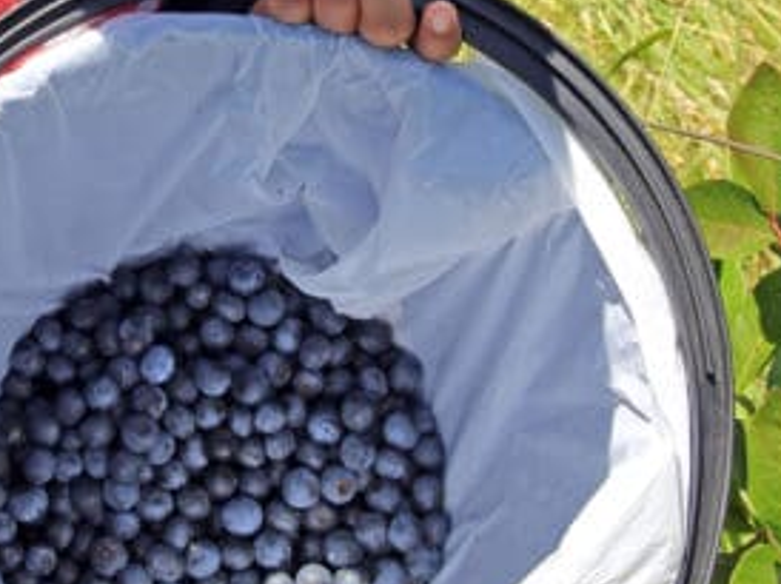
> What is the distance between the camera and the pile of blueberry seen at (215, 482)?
The distance between the lens and the pile of blueberry seen at (215, 482) is 37.0 inches.
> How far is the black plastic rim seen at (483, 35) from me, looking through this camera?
The scene depth at the black plastic rim seen at (483, 35) is 29.8 inches.
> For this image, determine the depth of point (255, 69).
The z-distance from the camera to point (255, 69) is 32.6 inches.
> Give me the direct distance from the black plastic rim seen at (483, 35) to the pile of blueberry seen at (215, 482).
Taking depth into account, the black plastic rim seen at (483, 35) and the pile of blueberry seen at (215, 482) are 9.8 inches apart.
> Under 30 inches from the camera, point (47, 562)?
No.
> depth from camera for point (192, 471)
From where the picture was taken, point (192, 471) is about 37.3 inches away.
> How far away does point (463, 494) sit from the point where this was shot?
The scene depth at point (463, 494) is 37.4 inches.
